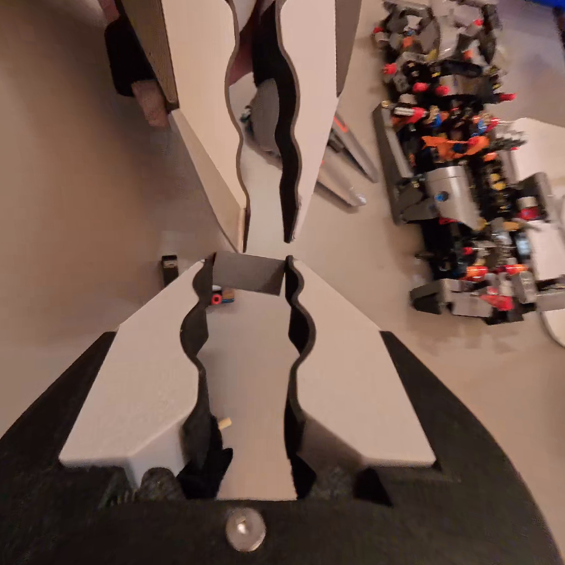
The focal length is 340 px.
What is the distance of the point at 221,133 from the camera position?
0.131 meters

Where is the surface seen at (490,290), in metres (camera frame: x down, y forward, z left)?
(0.006, 0.240, -0.135)

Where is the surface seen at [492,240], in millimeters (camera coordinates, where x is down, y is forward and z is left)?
(-32, 278, -157)

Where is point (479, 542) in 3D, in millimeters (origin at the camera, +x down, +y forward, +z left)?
(40, 54, -29)

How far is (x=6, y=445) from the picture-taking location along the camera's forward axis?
5.8 cm

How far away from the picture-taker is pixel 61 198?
184 millimetres

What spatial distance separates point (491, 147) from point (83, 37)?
0.946 feet

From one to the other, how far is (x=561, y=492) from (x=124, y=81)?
15.55 inches

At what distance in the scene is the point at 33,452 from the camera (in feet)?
0.188

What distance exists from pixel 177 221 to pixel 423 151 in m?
0.201

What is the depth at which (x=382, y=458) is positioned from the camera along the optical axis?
0.064 meters

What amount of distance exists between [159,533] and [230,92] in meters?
0.266

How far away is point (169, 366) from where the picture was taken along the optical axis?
0.256 ft

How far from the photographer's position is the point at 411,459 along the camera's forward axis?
0.064m

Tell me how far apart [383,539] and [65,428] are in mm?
59

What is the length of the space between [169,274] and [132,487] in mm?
138

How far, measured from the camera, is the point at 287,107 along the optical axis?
0.151 m

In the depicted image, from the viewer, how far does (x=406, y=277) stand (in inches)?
10.54
